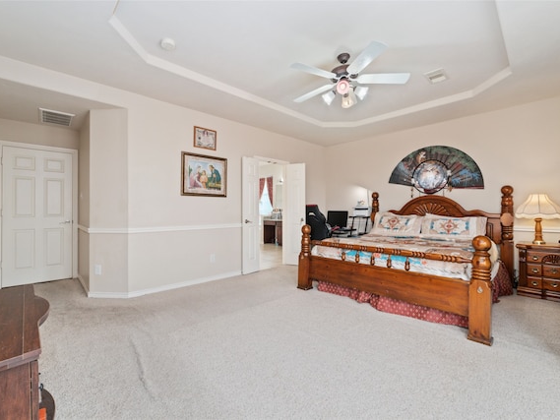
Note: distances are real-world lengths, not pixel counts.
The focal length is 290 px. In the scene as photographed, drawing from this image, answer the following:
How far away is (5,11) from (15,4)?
14cm

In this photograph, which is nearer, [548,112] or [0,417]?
[0,417]

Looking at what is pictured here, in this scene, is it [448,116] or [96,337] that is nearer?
[96,337]

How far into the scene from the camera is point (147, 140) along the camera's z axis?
3.78 metres

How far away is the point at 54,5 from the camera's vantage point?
2.07m

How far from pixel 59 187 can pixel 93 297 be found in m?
2.09

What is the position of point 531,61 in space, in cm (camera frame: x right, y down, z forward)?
(245, -145, 281)

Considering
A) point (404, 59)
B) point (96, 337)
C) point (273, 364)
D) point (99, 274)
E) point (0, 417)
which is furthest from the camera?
point (99, 274)

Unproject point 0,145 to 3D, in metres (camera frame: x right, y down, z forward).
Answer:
(-3.94, -0.91, 4.01)

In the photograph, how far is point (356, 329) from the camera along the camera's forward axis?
267cm

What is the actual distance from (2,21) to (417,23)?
130 inches

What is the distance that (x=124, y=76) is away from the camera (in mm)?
3150

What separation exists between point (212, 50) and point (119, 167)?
1.91m

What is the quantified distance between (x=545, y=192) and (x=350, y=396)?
409 cm

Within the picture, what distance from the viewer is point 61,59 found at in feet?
9.16

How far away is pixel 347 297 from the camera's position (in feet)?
11.7

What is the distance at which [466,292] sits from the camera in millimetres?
2608

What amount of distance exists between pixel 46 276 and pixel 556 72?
712 centimetres

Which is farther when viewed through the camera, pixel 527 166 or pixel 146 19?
pixel 527 166

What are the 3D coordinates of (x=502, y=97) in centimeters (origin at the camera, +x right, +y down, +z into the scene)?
(291, -147, 378)

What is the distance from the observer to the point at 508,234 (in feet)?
13.5

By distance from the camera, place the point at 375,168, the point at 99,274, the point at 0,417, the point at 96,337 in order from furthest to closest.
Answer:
the point at 375,168 > the point at 99,274 > the point at 96,337 > the point at 0,417

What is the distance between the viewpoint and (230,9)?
7.27ft
